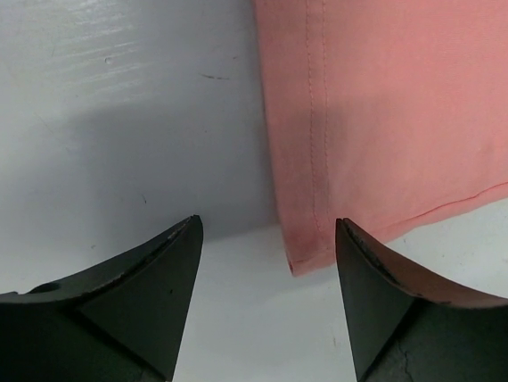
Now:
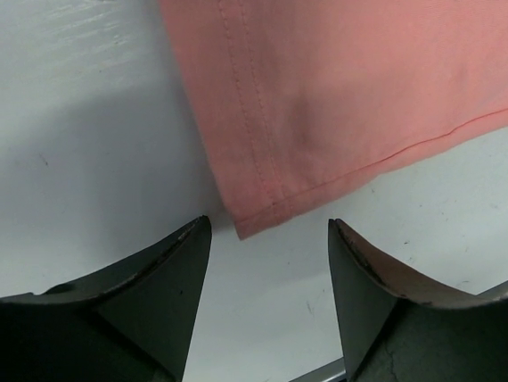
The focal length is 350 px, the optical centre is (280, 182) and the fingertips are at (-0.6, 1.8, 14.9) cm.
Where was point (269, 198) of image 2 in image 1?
[323, 243]
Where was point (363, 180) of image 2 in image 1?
[400, 232]
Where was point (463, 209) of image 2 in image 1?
[479, 261]
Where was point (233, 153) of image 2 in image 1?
[298, 202]
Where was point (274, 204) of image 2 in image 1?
[328, 249]
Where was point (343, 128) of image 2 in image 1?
[390, 188]
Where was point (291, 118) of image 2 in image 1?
[349, 177]
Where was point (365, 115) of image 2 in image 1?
[409, 178]
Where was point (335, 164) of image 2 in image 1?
[380, 217]
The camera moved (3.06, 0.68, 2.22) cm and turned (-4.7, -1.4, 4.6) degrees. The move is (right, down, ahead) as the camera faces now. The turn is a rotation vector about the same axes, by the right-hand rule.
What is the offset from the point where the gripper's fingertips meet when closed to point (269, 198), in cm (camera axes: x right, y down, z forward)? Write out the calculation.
Match in image 1: (323, 243)
Lens distortion: small
Corrected for the turn = (323, 243) rotated by (4.7, 1.4, -4.6) degrees = (335, 210)
Parallax in x = 335 - 269 = 66 px
Pixels from centre = 335 - 280 = 55 px
Depth = (focal length × move right - pixels from centre × move ahead) / parallax = (350 × 3.06 - 55 × 2.22) / 66 = (1071 - 122.1) / 66 = 948.9 / 66 = 14.4 cm
Right of the camera = (x - centre x) × depth / focal length = (269 - 280) × 14.4 / 350 = -0.5 cm
Down from the camera = (y - centre y) × depth / focal length = (198 - 182) × 14.4 / 350 = 0.7 cm
Offset = (right, down, depth) - fingertips = (-0.5, 0.7, 14.4) - (-0.6, 1.8, 14.9) = (0.1, -1.1, -0.5) cm
Between the fingers? maybe
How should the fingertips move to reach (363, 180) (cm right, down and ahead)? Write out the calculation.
Match in image 1: (400, 232)
Lens distortion: small
Corrected for the turn = (400, 232) rotated by (4.7, 1.4, -4.6) degrees = (411, 193)
Parallax in x = 411 - 363 = 48 px
Pixels from centre = 411 - 280 = 131 px
Depth = (focal length × move right - pixels from centre × move ahead) / parallax = (350 × 3.06 - 131 × 2.22) / 48 = (1071 - 290.82) / 48 = 780.18 / 48 = 16.3 cm
Right of the camera = (x - centre x) × depth / focal length = (363 - 280) × 16.3 / 350 = 3.9 cm
Down from the camera = (y - centre y) × depth / focal length = (180 - 182) × 16.3 / 350 = -0.1 cm
Offset = (right, down, depth) - fingertips = (3.9, -0.1, 16.3) - (-0.6, 1.8, 14.9) = (4.5, -1.9, 1.4) cm
Between the fingers? no
